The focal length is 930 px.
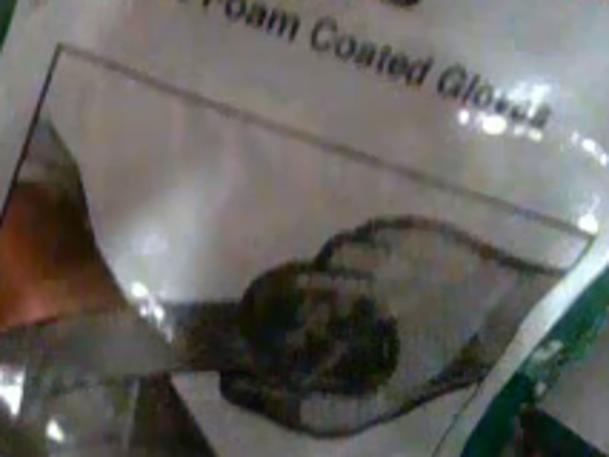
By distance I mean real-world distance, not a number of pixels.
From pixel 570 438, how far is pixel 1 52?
0.195ft

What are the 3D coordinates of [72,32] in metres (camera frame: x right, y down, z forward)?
(-0.019, -0.016, 0.074)

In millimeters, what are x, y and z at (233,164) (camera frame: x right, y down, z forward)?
(-6, -5, 79)

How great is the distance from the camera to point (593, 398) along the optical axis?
10.0cm

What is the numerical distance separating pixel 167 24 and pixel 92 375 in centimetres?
3.2

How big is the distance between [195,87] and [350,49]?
0.013 metres

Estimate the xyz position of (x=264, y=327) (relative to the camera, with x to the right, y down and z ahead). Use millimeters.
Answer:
(-4, 9, 84)

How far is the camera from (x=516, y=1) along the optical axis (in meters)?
0.079

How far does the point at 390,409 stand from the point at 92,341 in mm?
28

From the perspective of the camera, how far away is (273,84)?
78 mm

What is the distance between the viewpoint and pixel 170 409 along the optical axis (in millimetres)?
85

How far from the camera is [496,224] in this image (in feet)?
0.278

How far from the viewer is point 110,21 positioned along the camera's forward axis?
75mm

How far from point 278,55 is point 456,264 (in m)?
0.024

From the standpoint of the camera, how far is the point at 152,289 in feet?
0.267

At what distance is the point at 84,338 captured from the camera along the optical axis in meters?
0.082

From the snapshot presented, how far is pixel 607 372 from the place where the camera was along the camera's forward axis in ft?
0.326
